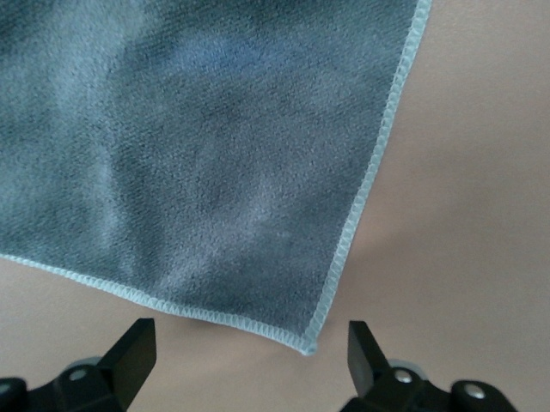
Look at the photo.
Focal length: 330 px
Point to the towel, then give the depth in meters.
[215, 154], 0.150 meters
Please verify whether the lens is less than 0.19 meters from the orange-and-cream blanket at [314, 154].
not visible
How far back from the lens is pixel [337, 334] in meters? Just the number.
0.169
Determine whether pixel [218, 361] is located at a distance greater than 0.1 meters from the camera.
yes
